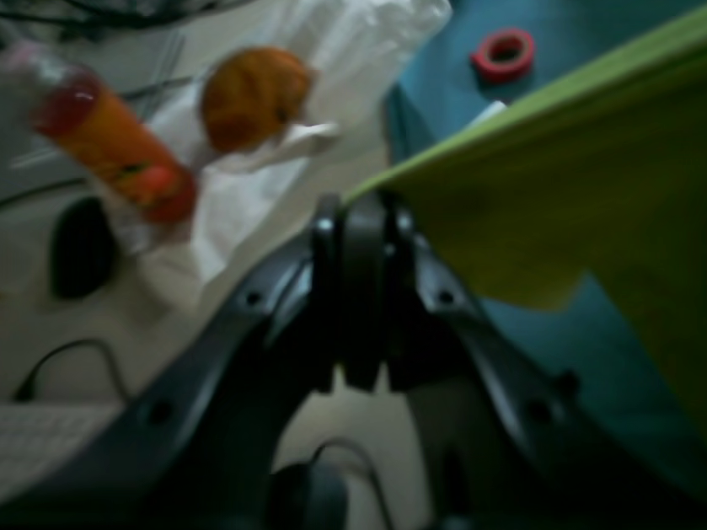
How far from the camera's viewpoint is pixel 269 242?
40.2 cm

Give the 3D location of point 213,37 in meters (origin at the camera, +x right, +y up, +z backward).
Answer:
(-0.168, 0.275, -0.557)

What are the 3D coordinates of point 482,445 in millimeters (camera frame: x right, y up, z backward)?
(19, -27, -67)

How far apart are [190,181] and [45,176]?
0.23m

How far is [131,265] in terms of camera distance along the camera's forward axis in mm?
442

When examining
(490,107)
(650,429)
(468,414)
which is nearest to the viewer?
(468,414)

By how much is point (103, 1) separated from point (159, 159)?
403mm

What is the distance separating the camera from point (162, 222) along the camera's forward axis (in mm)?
427

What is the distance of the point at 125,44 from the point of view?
0.61 m

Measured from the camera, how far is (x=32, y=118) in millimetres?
332

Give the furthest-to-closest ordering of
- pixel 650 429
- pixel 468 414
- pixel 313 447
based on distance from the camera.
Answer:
pixel 313 447 → pixel 650 429 → pixel 468 414

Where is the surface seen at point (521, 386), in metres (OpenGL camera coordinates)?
(0.024, -0.017, -0.065)

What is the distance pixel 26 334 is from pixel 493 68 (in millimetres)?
501

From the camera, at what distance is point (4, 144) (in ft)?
1.96

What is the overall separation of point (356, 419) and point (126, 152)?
272 millimetres

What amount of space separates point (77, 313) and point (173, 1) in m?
0.43

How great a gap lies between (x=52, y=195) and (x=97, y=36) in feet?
0.89

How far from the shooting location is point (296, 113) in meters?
0.40

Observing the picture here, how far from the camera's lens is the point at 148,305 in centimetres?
41.7

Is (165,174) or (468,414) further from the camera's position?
(165,174)

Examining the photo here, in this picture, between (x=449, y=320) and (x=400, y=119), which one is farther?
(x=400, y=119)

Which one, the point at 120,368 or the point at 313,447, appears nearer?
the point at 313,447

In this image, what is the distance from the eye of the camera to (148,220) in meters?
0.43
